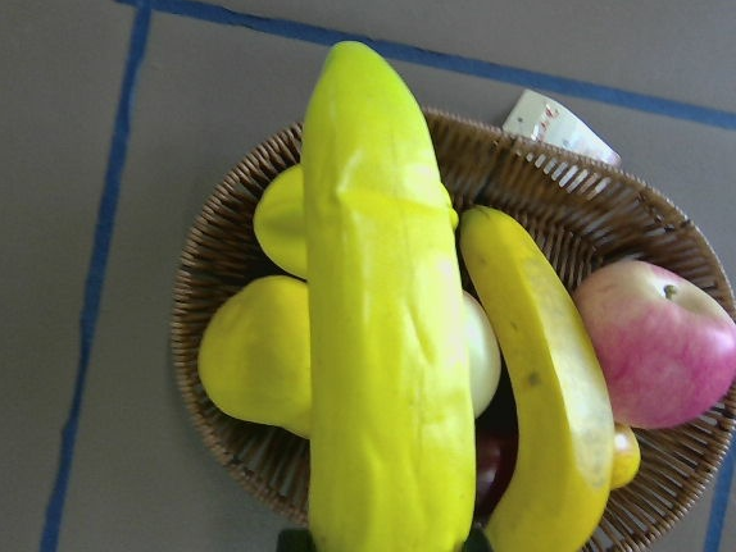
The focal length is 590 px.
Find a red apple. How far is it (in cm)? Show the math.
Location: (663, 337)
Edges: (637, 260), (691, 419)
Apparent size = √((691 − 637)² + (419 − 260)²) = 168 px
Real size ≈ 7.8 cm
Depth = focal length × real size / apparent size = 590 × 7.8 / 168 = 27.4 cm
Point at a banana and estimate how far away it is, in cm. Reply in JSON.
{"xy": [549, 510], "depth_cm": 24.1}
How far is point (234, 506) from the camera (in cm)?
36.3
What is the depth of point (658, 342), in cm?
26.8
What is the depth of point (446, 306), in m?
0.125
